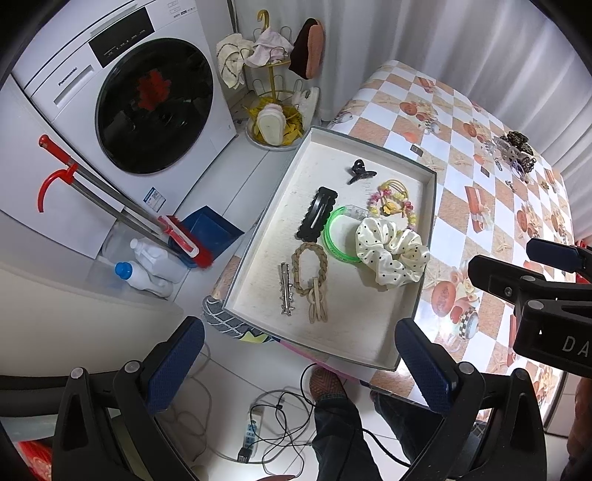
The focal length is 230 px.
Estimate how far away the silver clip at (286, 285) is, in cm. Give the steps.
True span ≈ 6.4 cm
Edges: (286, 263), (288, 315)
Span in the image = √((288 − 286)² + (315 − 263)²) = 52 px
Depth = focal length × true span ÷ span in the image = 230 × 6.4 ÷ 52 = 28.3 cm
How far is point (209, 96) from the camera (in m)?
0.71
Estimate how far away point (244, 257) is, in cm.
26.2
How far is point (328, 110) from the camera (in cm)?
98.9
